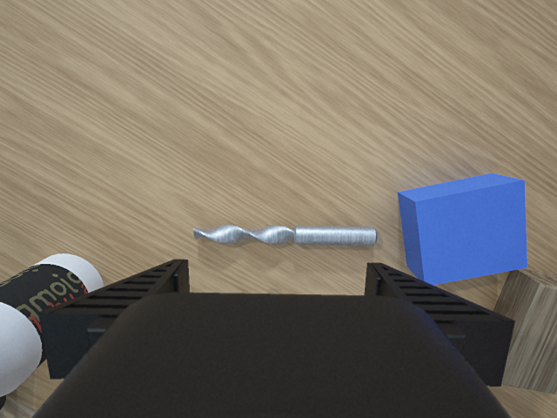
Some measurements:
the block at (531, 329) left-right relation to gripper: Right
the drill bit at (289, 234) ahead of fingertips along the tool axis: 4.7 centimetres
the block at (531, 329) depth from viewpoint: 17.5 centimetres
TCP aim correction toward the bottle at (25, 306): 11.2 centimetres left, then 1.6 centimetres down
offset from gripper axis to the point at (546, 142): 14.3 centimetres right, then 5.2 centimetres up
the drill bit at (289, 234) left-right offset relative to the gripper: 0.6 centimetres right
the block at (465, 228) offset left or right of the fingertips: 9.2 centimetres right
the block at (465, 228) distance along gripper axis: 3.0 centimetres
